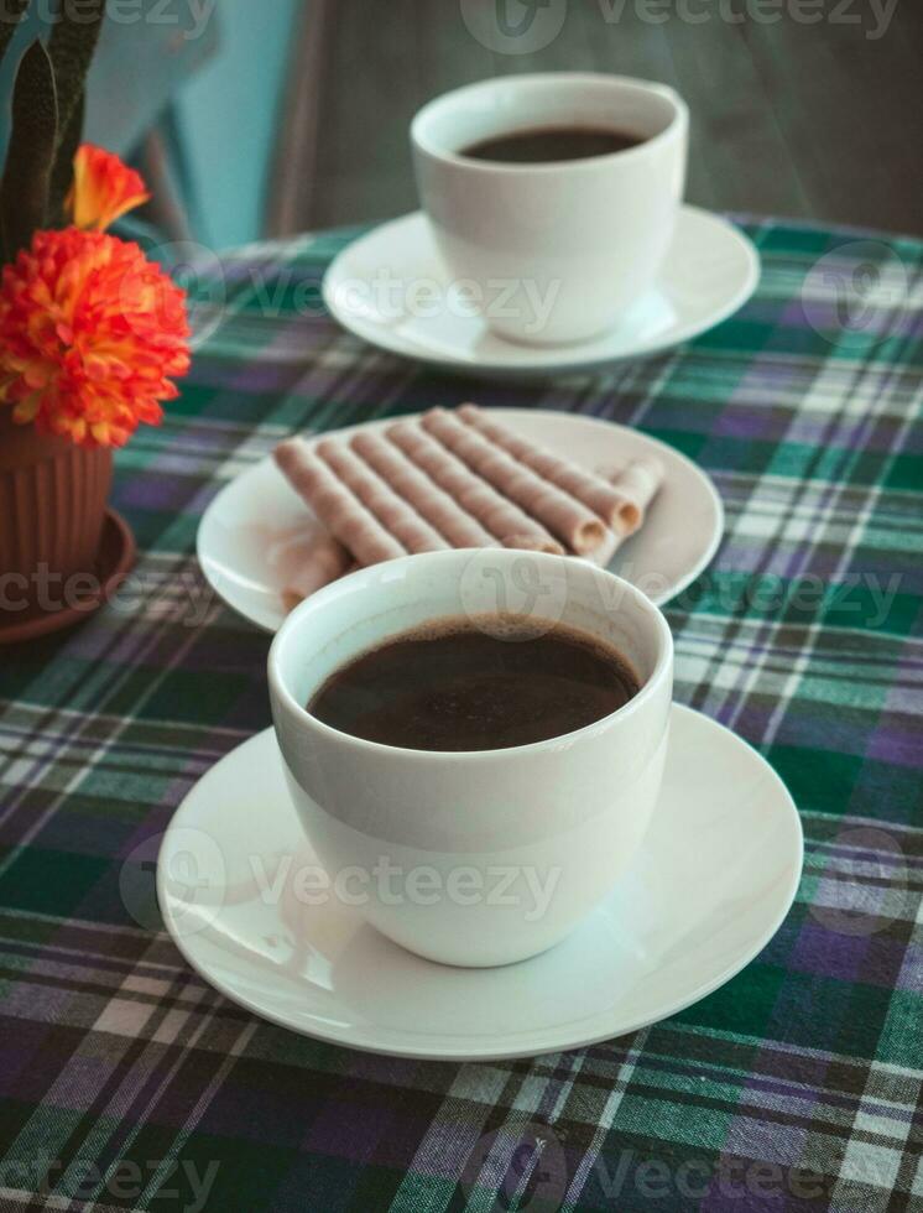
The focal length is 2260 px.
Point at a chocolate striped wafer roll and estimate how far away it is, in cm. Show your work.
Position in the image: (569, 474)
Edges: (458, 412), (641, 516)
Apparent size = sqrt((641 - 458)^2 + (516 - 412)^2) = 210 px
Real size ≈ 6.2 cm
Distance = focal length * real size / apparent size = 2260 * 6.2 / 210 = 66.7 cm
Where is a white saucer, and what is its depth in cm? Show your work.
Position in the image: (504, 1009)
Edges: (172, 935), (791, 895)
Apparent size = sqrt((791 - 172)^2 + (935 - 895)^2) = 620 px
Real size ≈ 14.5 cm
Distance = focal length * real size / apparent size = 2260 * 14.5 / 620 = 52.9 cm
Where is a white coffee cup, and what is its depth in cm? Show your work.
Position in the image: (473, 806)
Edges: (454, 553), (491, 962)
Apparent size = sqrt((491 - 454)^2 + (962 - 553)^2) = 411 px
Real size ≈ 9.1 cm
Distance = focal length * real size / apparent size = 2260 * 9.1 / 411 = 50.0 cm
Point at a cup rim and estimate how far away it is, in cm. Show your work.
Position in the image: (468, 756)
Edges: (267, 671), (672, 656)
Apparent size = sqrt((672 - 267)^2 + (671 - 656)^2) = 405 px
Real size ≈ 9.1 cm
Distance = focal length * real size / apparent size = 2260 * 9.1 / 405 = 50.8 cm
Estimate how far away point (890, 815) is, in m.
0.579
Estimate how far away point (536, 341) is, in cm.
80.3
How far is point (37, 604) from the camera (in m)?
0.685
